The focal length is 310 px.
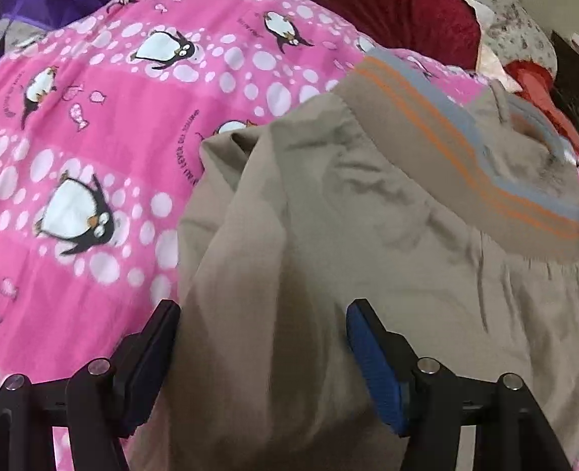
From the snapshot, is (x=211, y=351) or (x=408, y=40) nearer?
(x=211, y=351)

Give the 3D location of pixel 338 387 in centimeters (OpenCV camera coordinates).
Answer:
(1.8, 5.2, 9.7)

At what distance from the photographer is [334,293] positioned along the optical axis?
11.6 cm

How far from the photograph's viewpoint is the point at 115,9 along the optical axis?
0.669ft

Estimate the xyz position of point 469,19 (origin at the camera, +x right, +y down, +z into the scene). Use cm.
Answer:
(41.6, -47.0, 48.2)

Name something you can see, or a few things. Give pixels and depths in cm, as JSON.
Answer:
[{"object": "khaki garment", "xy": [366, 249], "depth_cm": 14.0}, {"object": "pink penguin blanket", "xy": [28, 168], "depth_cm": 14.6}]

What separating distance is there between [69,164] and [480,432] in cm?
23.7

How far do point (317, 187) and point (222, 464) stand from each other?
0.379 ft

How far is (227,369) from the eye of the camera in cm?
9.1

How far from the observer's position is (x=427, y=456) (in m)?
0.05

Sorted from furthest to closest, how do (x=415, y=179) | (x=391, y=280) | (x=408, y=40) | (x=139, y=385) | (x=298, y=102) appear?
1. (x=408, y=40)
2. (x=298, y=102)
3. (x=415, y=179)
4. (x=391, y=280)
5. (x=139, y=385)

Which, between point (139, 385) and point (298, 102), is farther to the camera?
point (298, 102)

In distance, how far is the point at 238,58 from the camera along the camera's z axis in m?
0.20

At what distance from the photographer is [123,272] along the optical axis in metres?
0.15

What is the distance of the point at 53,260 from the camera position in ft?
0.45

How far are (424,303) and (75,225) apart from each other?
7.61 inches

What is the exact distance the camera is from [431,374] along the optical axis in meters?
0.07

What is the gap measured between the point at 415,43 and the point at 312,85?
47.0 cm
